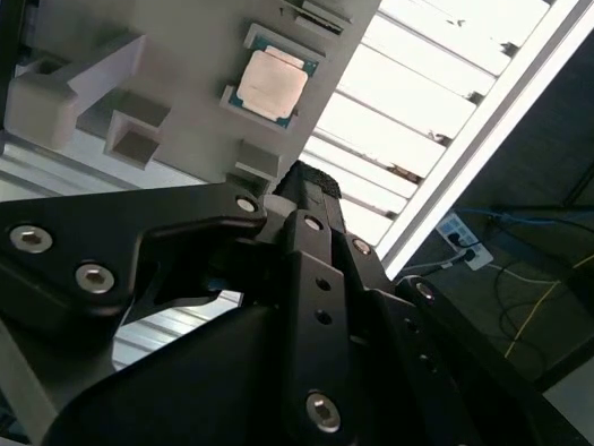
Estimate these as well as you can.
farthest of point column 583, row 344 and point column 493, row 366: Point column 583, row 344.
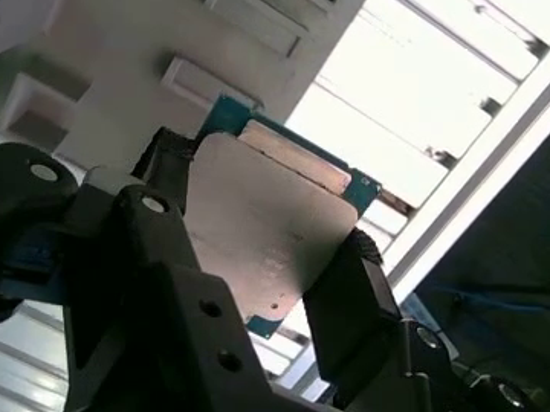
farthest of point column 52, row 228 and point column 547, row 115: Point column 547, row 115.
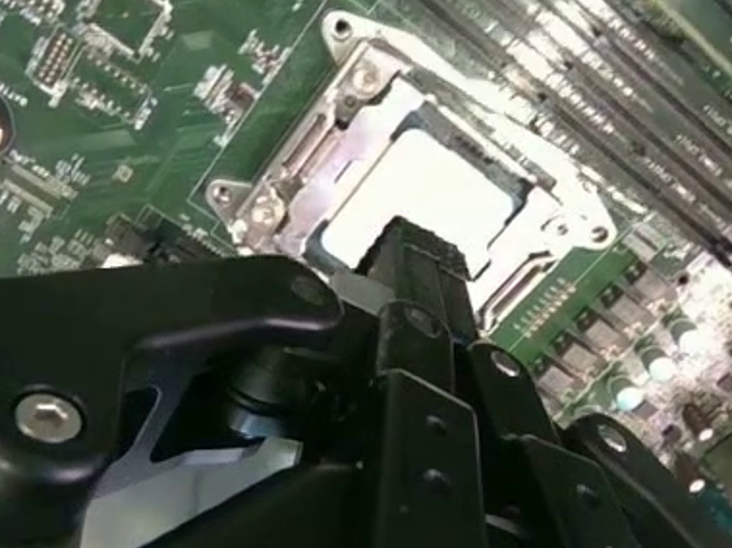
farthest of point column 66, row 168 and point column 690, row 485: Point column 690, row 485.
